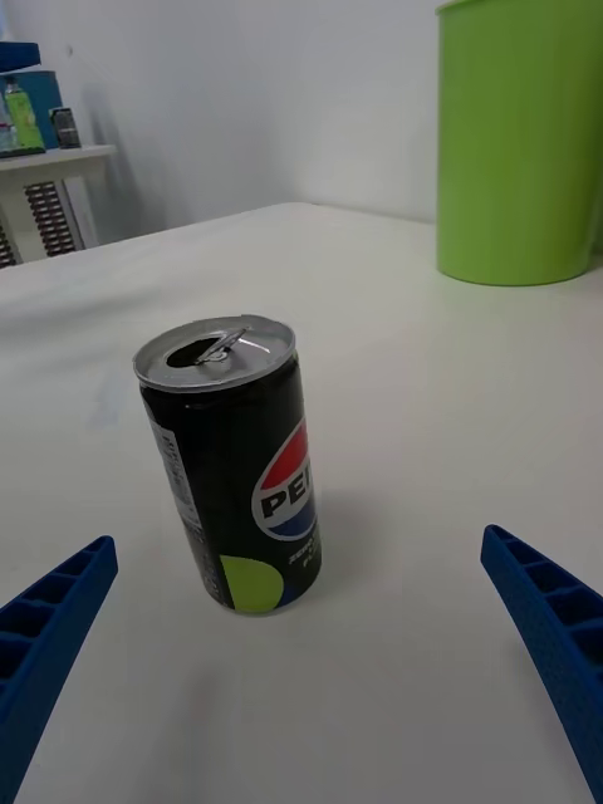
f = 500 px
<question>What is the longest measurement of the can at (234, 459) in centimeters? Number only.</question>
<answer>11.4</answer>
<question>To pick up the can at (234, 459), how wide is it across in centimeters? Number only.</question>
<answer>4.7</answer>
